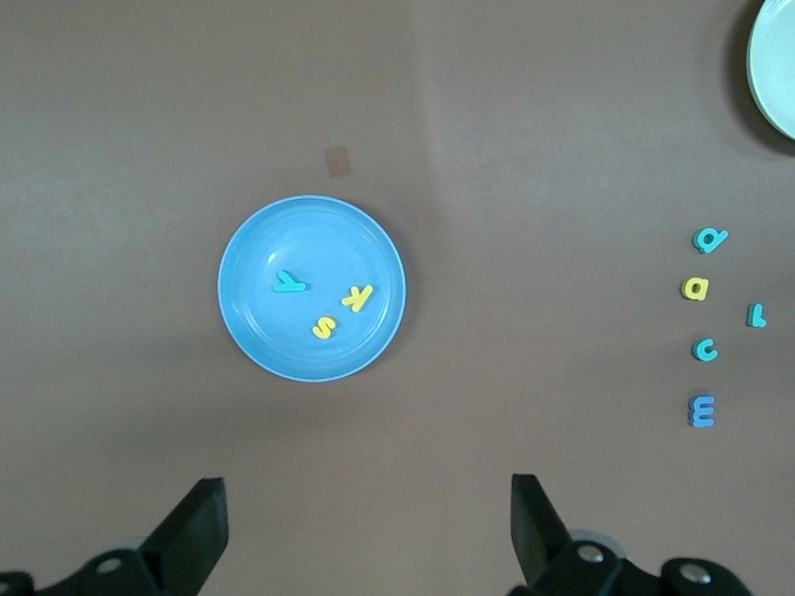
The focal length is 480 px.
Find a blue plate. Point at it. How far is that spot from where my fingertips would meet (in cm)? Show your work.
Where the fingertips would meet: at (371, 485), depth ≈ 16.4 cm
Blue plate: at (254, 316), depth ≈ 52.7 cm
Ahead = object depth - fingertip depth = 52.7 - 16.4 = 36.3 cm
Right of the fingertips ≈ -15.1 cm
Down from the fingertips ≈ -4.8 cm
Straight-line distance = √(ahead² + right² + down²) = √(36.3² + (-15.1)² + (-4.8)²) = 39.6 cm
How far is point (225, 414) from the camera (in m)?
0.549
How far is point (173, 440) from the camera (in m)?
0.553
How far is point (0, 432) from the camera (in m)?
0.549
